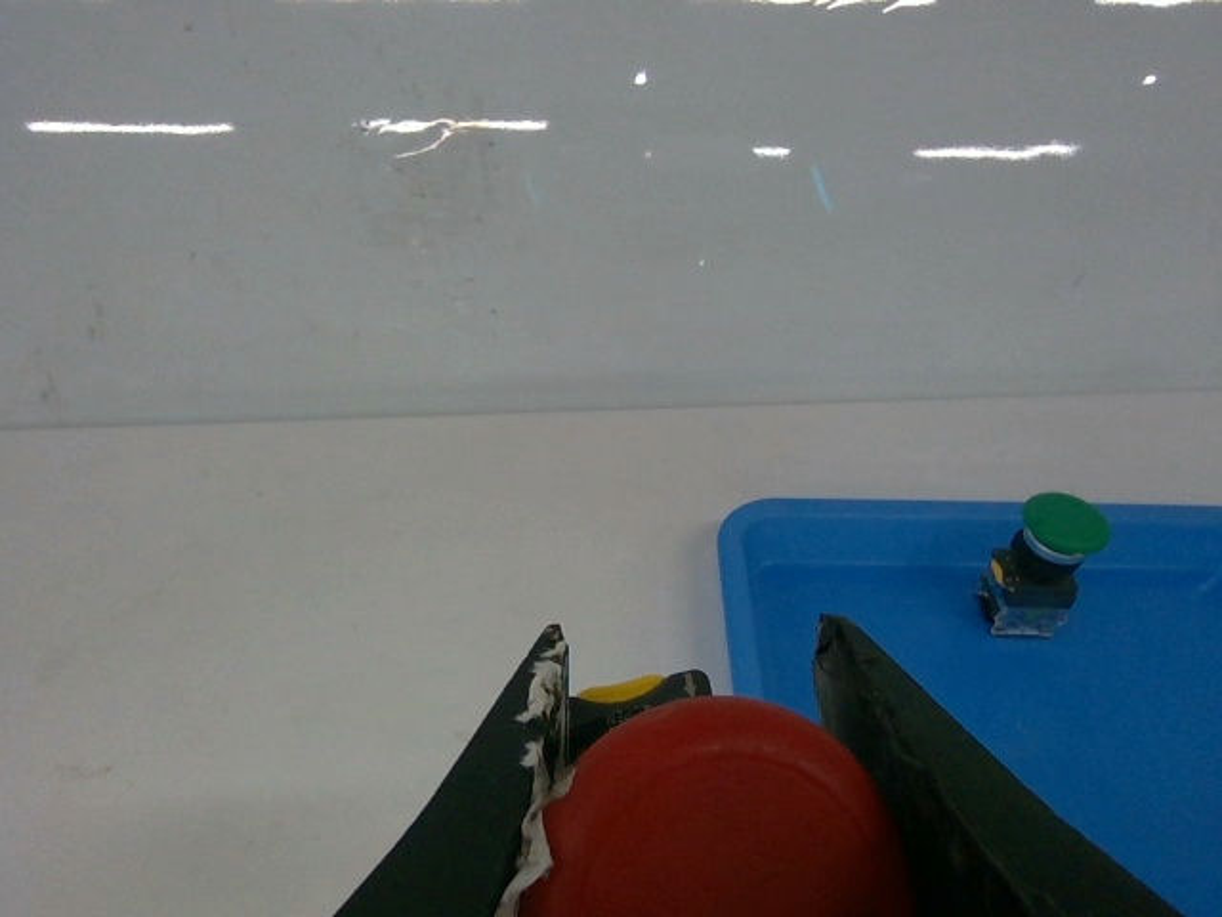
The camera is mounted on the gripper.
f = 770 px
Input: How wide does the hand have to open to take the green button, in millimeters? Format: JSON
Output: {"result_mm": 39}
